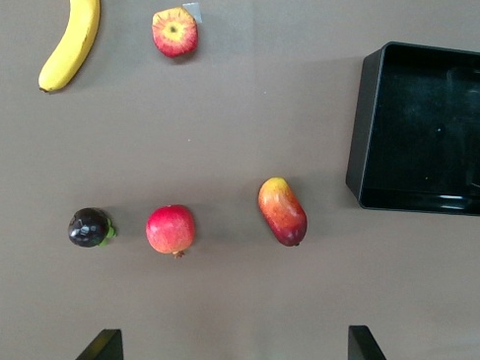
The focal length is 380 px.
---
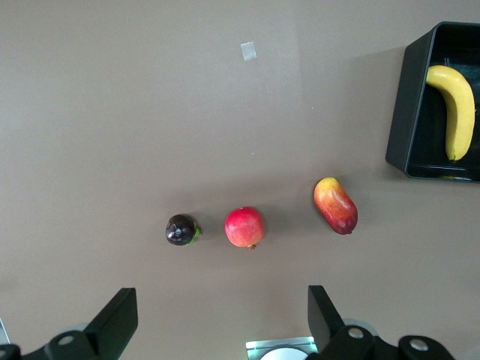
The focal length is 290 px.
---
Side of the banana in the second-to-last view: left.
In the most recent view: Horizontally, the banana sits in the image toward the right.
